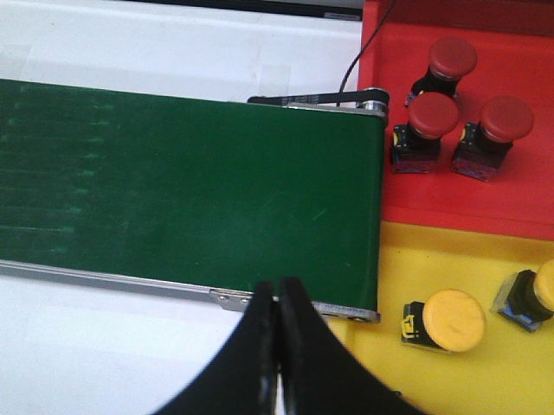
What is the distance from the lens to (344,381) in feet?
0.22

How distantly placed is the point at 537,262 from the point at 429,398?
0.464ft

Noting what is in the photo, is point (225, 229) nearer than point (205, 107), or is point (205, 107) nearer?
point (225, 229)

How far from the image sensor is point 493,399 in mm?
312

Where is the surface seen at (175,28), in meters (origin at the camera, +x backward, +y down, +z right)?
(-0.466, -0.184, -0.107)

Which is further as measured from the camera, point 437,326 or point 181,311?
point 181,311

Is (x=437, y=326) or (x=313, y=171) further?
(x=313, y=171)

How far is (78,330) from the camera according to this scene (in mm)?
344

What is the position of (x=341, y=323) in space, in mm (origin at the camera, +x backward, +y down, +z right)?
(-308, 91, 49)

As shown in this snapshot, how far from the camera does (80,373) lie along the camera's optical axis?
1.086ft

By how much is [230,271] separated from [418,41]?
0.32 metres

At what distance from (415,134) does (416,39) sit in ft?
0.55

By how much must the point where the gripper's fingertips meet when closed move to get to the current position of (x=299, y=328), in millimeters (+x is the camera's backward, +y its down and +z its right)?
(30, -5, 2)

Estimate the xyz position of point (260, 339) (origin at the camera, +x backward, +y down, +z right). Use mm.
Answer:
(-83, 27, -3)

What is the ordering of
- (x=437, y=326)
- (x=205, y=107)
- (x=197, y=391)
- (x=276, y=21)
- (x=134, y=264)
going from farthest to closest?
(x=276, y=21) > (x=205, y=107) > (x=134, y=264) > (x=437, y=326) > (x=197, y=391)

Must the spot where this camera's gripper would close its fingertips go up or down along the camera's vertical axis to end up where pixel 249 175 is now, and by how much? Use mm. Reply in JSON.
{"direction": "up", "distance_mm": 49}

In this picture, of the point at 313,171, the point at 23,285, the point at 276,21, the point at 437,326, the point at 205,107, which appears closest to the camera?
the point at 437,326

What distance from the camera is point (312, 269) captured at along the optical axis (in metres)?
0.29

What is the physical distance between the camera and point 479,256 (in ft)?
1.16

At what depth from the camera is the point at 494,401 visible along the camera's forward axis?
1.024 ft

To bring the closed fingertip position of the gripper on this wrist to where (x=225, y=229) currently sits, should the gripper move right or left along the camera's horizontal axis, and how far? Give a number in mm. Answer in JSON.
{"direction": "left", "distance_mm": 37}

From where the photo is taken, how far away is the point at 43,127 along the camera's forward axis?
1.100 ft

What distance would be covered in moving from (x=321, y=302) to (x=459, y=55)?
22.5cm

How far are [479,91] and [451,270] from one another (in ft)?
0.61

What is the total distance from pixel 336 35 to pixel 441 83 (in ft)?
0.48

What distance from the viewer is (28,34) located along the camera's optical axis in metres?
0.47

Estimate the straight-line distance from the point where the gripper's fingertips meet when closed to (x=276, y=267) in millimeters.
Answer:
171
